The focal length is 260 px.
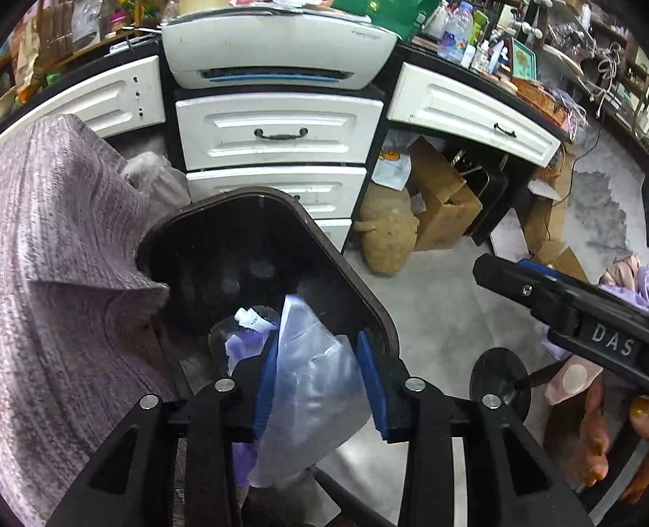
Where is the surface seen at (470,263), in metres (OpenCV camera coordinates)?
(0.689, -0.002, 1.095)

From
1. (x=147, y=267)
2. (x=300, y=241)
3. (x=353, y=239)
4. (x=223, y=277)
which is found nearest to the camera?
(x=147, y=267)

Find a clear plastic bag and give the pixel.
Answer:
[309,388]

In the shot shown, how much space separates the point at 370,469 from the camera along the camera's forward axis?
570 mm

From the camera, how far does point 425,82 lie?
0.438 m

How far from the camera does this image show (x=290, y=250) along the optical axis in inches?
14.41

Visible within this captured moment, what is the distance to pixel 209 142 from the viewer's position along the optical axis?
0.467 m

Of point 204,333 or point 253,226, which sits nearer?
point 253,226

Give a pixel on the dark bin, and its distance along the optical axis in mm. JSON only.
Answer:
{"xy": [350, 283], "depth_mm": 275}

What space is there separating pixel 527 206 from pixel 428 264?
2.918ft

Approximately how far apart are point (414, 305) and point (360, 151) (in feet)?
1.932

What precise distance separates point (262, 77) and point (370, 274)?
751mm

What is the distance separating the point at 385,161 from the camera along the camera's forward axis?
0.808 m

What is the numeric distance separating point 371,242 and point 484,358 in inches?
24.74

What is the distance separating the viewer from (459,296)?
0.973 meters

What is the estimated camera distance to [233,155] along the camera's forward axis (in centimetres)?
50.9

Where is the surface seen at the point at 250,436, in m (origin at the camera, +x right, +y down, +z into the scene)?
(-0.021, 0.049, 0.060)

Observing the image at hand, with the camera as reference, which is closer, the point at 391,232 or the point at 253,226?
the point at 253,226

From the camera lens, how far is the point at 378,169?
820mm
